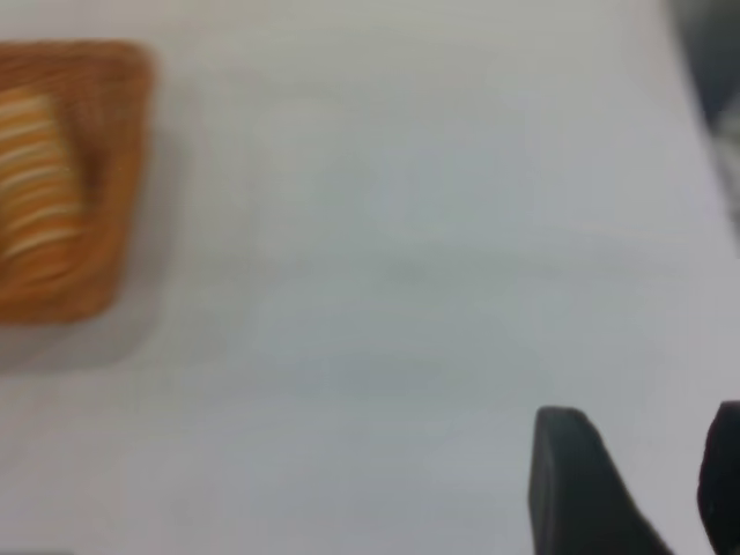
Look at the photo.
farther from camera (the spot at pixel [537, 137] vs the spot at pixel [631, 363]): spot at pixel [537, 137]
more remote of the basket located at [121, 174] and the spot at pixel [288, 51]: spot at pixel [288, 51]
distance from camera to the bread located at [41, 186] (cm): 46
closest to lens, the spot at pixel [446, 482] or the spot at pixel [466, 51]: spot at pixel [446, 482]
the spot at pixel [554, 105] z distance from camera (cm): 58
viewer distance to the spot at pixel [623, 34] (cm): 62
